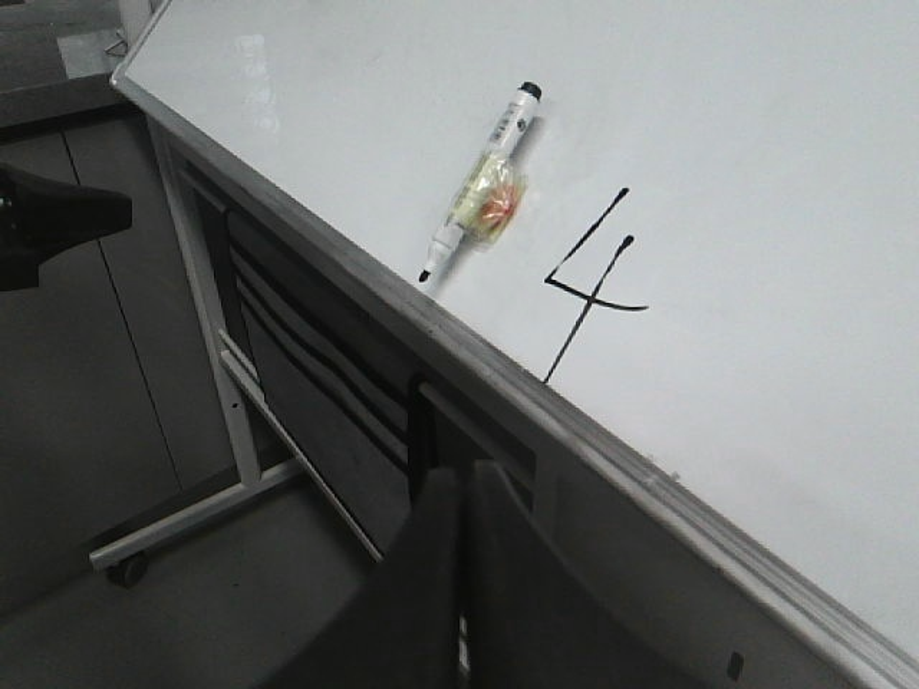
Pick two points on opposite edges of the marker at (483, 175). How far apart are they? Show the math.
Actual span ~ 12.6 cm
Edges: (424, 280), (535, 85)
Apparent span = sqrt((535 - 424)**2 + (280 - 85)**2) = 224 px
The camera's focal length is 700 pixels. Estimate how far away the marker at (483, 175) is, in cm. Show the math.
Distance from the camera = focal length * actual span / apparent span = 700 * 12.6 / 224 = 39.4 cm
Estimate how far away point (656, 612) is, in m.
0.369
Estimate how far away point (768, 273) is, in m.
0.308
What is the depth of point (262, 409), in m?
1.034
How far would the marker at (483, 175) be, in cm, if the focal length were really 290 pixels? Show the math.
Distance from the camera = focal length * actual span / apparent span = 290 * 12.6 / 224 = 16.3 cm
